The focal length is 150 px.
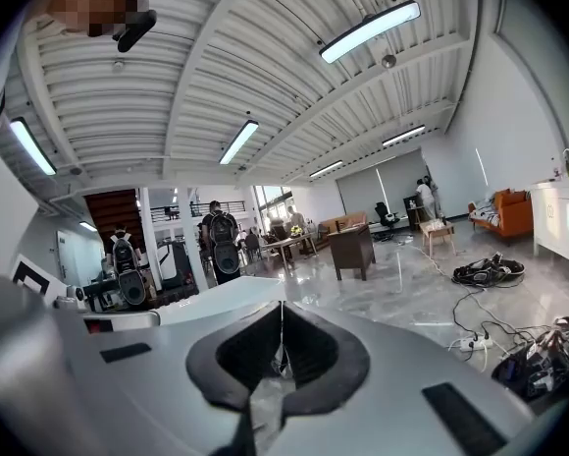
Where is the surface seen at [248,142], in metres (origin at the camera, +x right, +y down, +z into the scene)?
(-0.736, -1.779, 2.768)

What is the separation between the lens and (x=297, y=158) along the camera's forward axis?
160.41 inches

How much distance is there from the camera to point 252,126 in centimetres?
191.8

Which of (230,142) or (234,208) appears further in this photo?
(234,208)

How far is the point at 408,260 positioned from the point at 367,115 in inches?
120.20

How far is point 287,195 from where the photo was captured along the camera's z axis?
4773mm

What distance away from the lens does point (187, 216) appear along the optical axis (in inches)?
118.88

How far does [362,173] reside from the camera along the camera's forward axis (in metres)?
4.358

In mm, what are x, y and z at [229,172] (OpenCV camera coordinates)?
(-1557, -1564, 3878)

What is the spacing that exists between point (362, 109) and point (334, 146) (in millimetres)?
1440

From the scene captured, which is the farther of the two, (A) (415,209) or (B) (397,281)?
(A) (415,209)

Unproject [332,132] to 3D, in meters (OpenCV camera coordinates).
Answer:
(1.123, -2.245, 3.047)

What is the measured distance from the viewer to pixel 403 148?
3.436 m

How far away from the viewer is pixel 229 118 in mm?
1991

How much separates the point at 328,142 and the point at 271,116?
192.0 cm

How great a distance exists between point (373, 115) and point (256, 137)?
2621mm

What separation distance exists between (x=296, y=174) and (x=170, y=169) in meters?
3.626

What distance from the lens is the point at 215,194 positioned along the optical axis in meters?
4.295

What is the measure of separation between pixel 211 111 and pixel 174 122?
578mm

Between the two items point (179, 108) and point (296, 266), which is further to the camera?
point (296, 266)

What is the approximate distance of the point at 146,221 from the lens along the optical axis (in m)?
2.579

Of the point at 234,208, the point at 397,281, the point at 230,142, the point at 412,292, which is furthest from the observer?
the point at 234,208

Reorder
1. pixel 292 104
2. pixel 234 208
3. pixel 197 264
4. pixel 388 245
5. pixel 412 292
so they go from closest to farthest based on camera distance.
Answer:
pixel 412 292
pixel 292 104
pixel 197 264
pixel 388 245
pixel 234 208
